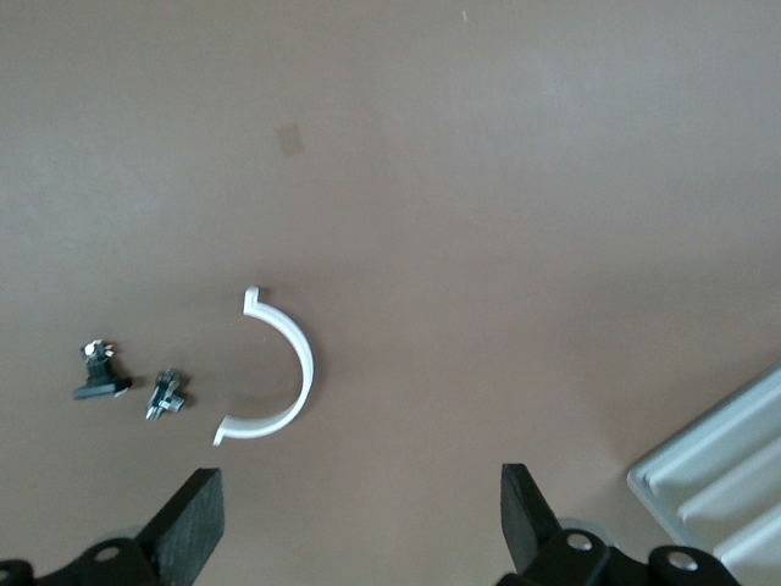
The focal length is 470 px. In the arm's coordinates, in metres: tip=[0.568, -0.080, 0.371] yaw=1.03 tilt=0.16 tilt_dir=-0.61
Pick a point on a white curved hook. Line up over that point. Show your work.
White curved hook: at (237, 427)
Spot straight below the gripper: (388, 273)
Error right in the image ≈ -0.183 m
Error up in the image ≈ -0.182 m
Image right, in the arm's axes = (cos(yaw), sin(yaw)) = (cos(1.03), sin(1.03)) = (0.515, 0.857)
Image up, in the arm's axes = (-sin(yaw), cos(yaw)) = (-0.857, 0.515)
Move = error right × image right + error up × image up = -0.183 × (0.515, 0.857) + (-0.182) × (-0.857, 0.515) = (0.062, -0.251) m
New position = tip + move = (0.568, -0.080) + (0.062, -0.251) = (0.630, -0.331) m
Distance to move = √(0.062² + (-0.251)²) = 0.259 m
Already lined up (within 0.02 m)? 0.259 ≥ 0.02, so no
